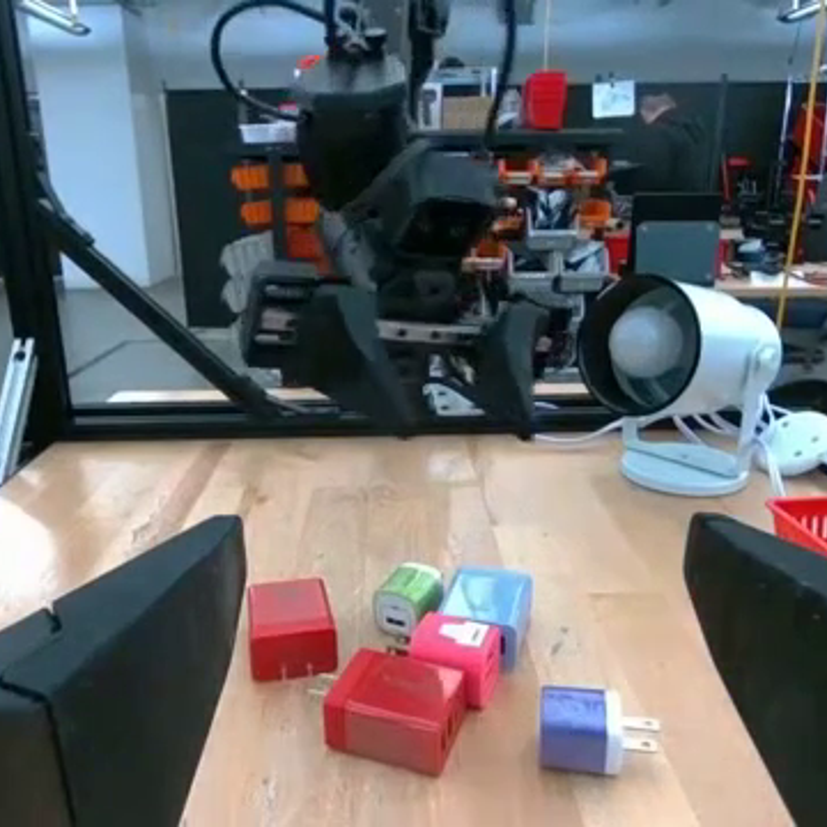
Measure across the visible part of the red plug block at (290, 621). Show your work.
Real size: about 5.3 cm
Endpoints: (287, 583), (296, 677)
Apparent size = sqrt((296 - 287)^2 + (677 - 583)^2) = 94 px
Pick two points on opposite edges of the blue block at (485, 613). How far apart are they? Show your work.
Real size: about 4.5 cm
Endpoints: (444, 602), (526, 625)
Apparent size = sqrt((526 - 444)^2 + (625 - 602)^2) = 85 px
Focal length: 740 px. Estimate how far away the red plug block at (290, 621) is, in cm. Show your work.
Distance = focal length * real size / apparent size = 740 * 5.3 / 94 = 41.7 cm
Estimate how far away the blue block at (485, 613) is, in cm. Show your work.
Distance = focal length * real size / apparent size = 740 * 4.5 / 85 = 39.2 cm
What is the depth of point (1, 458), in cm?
65.8
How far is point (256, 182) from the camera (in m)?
2.648
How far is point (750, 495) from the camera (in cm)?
59.0
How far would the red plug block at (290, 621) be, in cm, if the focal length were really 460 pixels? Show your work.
Distance = focal length * real size / apparent size = 460 * 5.3 / 94 = 25.9 cm
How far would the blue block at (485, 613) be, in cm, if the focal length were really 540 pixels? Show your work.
Distance = focal length * real size / apparent size = 540 * 4.5 / 85 = 28.6 cm
